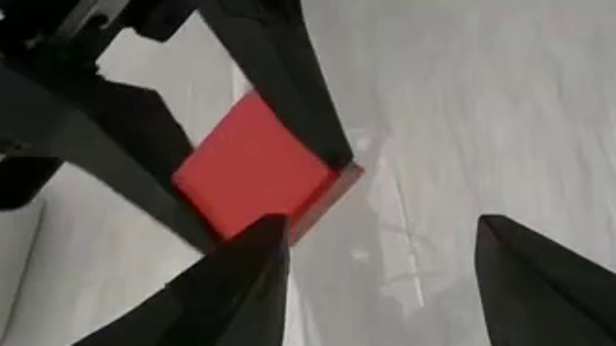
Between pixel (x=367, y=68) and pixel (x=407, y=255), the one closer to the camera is pixel (x=407, y=255).
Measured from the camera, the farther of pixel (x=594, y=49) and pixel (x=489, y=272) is pixel (x=594, y=49).
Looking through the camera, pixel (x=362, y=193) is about 34 cm away.
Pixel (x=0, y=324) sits 36 cm from the camera.
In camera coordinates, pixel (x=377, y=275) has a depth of 31 cm.
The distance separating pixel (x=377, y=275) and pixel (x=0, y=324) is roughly 22 cm.
